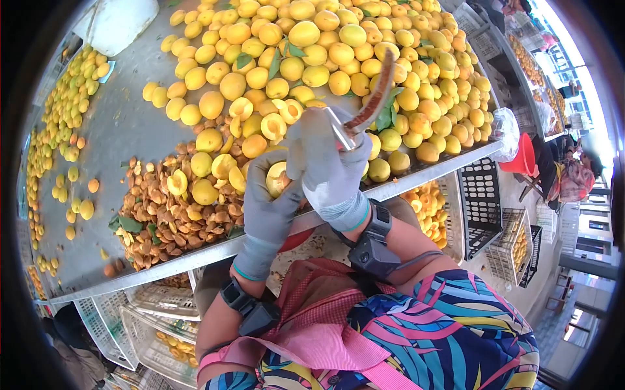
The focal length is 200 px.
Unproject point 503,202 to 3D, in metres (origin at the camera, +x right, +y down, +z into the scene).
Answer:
(1.451, 0.008, 1.096)

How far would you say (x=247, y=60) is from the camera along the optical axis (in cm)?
28.0

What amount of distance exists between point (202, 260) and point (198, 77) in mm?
330

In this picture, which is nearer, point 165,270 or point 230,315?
point 230,315

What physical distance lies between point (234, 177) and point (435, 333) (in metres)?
0.344

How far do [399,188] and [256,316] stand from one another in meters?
0.303

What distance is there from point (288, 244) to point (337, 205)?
1.083 feet

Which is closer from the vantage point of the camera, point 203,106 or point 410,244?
point 410,244

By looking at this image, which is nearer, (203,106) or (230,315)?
(230,315)

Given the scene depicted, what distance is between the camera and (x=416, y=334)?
0.558 ft

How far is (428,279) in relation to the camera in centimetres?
23.0

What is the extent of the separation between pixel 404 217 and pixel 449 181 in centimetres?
43.7

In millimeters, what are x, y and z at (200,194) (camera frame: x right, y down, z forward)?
(-197, -12, 285)

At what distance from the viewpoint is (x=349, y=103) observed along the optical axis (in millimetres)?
371

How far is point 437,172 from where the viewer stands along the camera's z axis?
0.352 metres

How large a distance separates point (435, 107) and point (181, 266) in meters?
0.559

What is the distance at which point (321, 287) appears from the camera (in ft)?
1.293

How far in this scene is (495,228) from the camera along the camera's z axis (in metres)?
0.696

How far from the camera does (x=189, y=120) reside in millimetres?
282

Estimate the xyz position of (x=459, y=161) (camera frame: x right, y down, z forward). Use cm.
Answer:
(31.0, -9.1, 36.7)

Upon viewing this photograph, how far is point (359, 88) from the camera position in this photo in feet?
1.105
